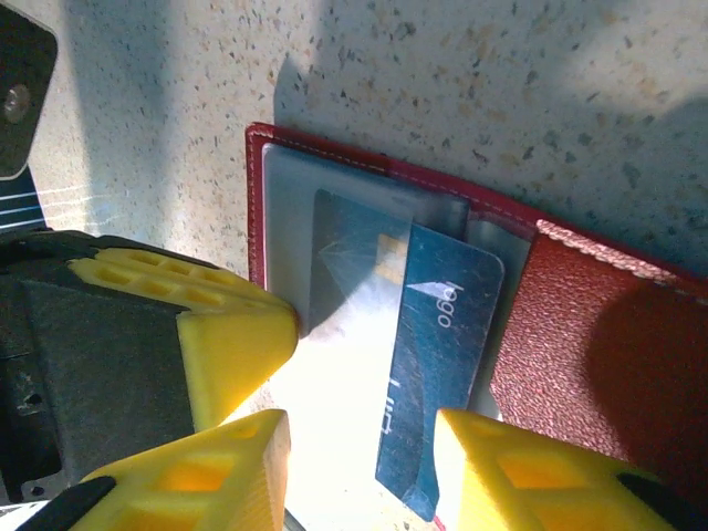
Operator: In normalised coordinates running from -1 at the left edge to +1 at the right edge, is the red wallet at [597, 331]'s horizontal coordinate positive or negative?
Robot: positive
Operator: After a horizontal flip of this frame, like a selfie preview, where would the red wallet at [597, 331] appear: right or left?
Robot: left
